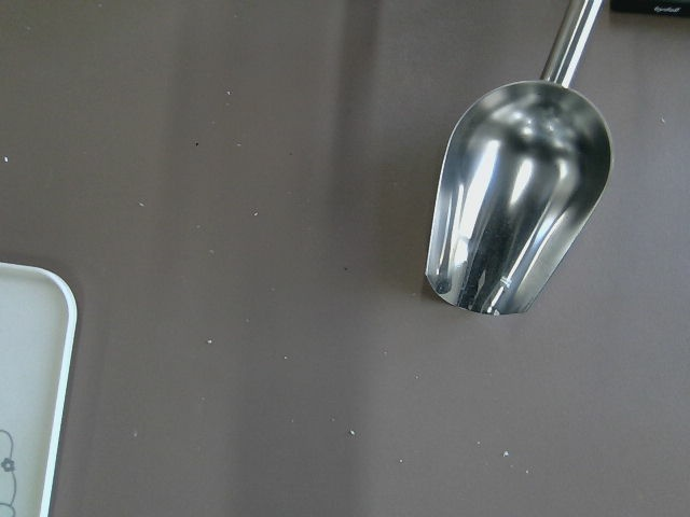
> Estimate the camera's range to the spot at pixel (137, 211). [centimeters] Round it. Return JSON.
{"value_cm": 36}
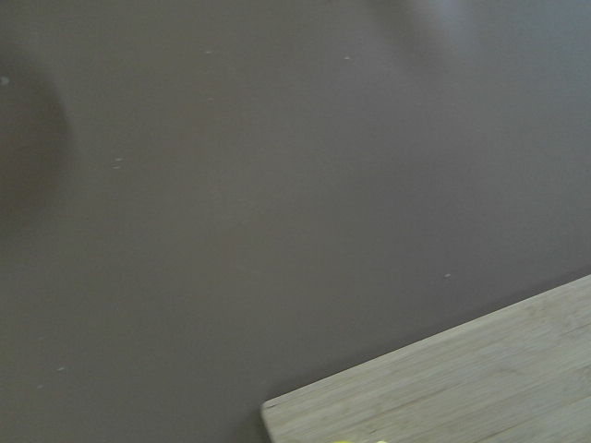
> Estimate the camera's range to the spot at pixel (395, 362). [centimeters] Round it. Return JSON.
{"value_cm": 35}
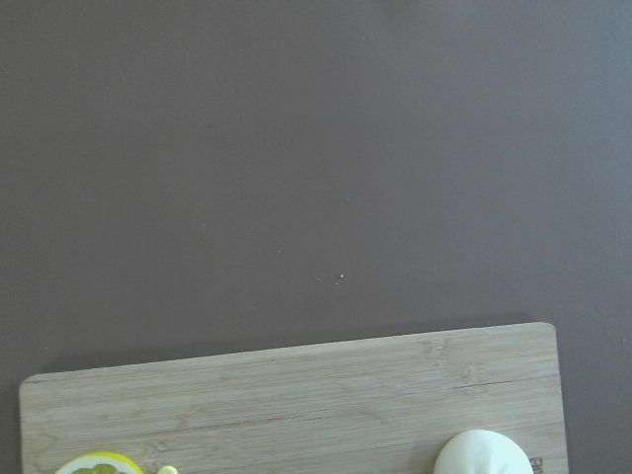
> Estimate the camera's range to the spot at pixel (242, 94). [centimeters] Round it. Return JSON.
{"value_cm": 31}
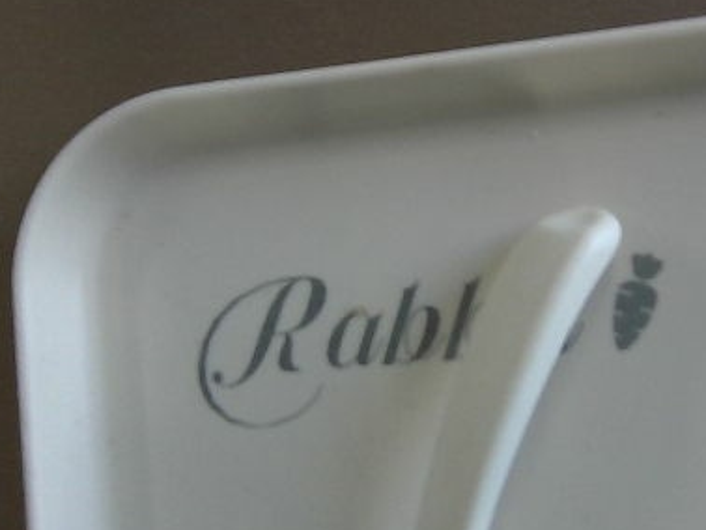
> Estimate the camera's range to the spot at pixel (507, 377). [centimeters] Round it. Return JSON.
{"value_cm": 15}
